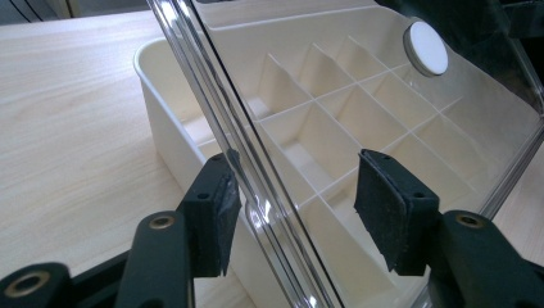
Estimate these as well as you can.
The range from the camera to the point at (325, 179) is twenty-three centimetres.
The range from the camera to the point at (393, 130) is twenty-three centimetres.
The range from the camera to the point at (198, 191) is eight centimetres.
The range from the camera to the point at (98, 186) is eighteen centimetres.
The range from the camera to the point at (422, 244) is seven centimetres.
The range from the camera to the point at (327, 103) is twenty-four centimetres.
